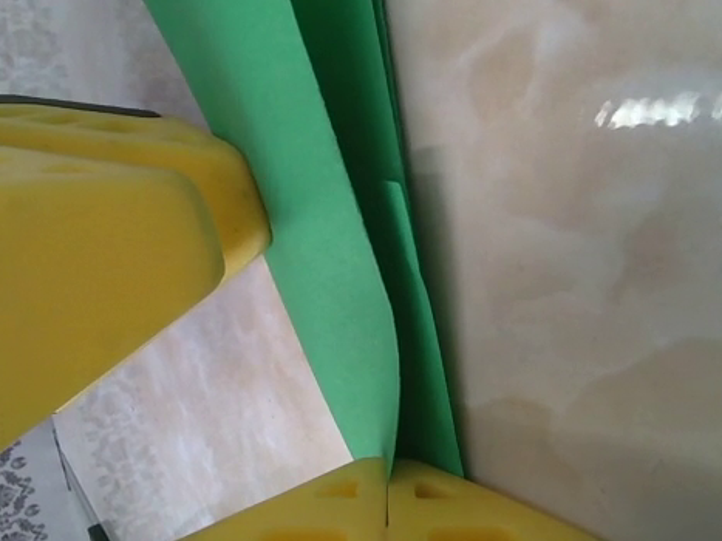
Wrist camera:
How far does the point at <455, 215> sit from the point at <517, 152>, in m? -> 0.013 m
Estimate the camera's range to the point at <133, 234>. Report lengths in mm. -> 72 mm
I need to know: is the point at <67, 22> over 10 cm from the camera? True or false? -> true
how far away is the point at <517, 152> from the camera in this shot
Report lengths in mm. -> 63 mm
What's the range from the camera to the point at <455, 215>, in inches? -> 2.9 in
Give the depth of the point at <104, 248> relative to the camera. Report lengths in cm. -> 7.0 cm
